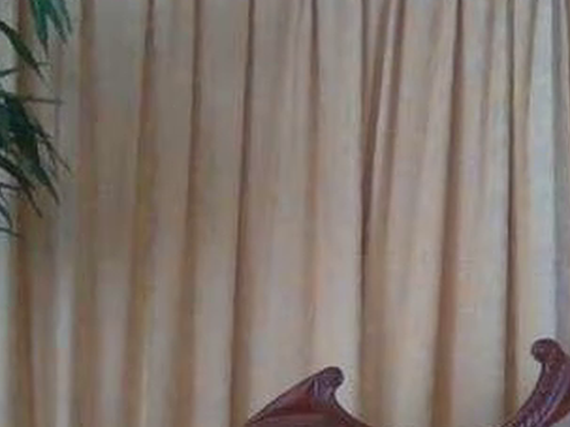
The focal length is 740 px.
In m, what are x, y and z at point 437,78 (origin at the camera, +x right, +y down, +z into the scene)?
(0.507, -0.446, 2.483)

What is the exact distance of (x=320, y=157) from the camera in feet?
8.107

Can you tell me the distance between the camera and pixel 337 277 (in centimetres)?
238.7

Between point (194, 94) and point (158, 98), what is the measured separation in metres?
0.113

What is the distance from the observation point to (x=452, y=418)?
91.49 inches

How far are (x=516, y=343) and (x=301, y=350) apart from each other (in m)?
0.700

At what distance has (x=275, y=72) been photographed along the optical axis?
8.297ft

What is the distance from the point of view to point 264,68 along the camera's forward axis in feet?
8.305

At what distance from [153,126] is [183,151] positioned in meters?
0.122

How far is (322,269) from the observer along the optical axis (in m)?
2.414

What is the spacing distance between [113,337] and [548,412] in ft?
4.499

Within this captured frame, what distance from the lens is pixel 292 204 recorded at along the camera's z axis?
2468 millimetres

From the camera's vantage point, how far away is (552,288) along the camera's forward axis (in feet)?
7.526

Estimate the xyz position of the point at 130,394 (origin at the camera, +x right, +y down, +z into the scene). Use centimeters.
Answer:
(-48.6, 57.8, 240.9)

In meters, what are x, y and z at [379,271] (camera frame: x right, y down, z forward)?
(0.310, 0.191, 2.421)

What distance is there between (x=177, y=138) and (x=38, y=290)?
650mm

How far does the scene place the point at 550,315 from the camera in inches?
89.87

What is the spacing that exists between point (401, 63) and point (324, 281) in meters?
0.768
